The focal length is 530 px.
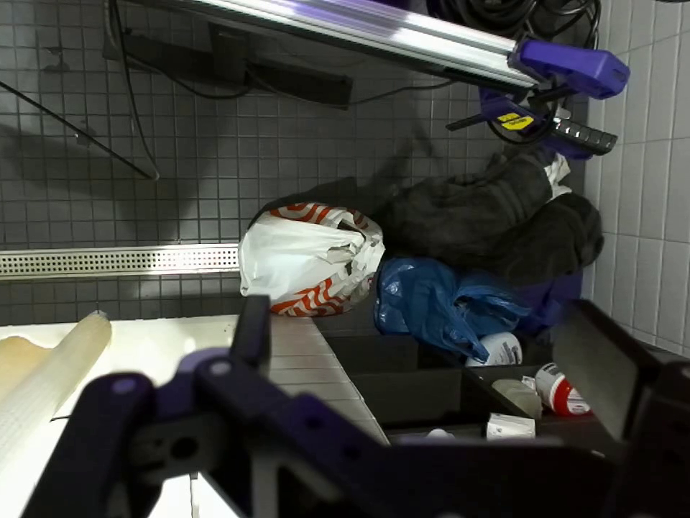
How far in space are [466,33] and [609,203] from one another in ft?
3.796

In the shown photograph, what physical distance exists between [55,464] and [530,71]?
453 mm

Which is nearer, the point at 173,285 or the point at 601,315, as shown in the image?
the point at 601,315

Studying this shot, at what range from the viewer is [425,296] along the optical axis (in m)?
1.313

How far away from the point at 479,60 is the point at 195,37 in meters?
1.075

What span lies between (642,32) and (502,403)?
962 millimetres

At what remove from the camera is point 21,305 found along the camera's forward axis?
1.350 metres

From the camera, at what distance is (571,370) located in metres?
0.154

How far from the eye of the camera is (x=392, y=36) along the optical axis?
417 millimetres

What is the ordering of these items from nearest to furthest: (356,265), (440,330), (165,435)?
(165,435) → (356,265) → (440,330)

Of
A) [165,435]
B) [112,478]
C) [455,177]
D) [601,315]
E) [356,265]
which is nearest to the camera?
[112,478]

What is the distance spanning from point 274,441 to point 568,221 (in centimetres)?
137.8

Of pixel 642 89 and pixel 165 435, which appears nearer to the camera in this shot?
pixel 165 435

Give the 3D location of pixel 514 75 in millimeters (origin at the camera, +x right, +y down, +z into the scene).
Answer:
(142, -154, 452)

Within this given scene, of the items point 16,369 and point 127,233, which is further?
point 127,233

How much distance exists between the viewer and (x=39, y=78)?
1.284m

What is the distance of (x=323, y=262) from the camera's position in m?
1.170

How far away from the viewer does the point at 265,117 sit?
4.572 ft

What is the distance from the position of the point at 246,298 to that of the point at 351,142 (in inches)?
20.16

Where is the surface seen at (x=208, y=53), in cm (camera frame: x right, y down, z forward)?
(-34.9, -52.2, 132.3)

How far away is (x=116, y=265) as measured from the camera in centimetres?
137.6

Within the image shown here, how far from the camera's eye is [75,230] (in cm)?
134.8

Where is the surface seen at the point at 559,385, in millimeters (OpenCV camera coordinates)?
(435, 258, 1097)
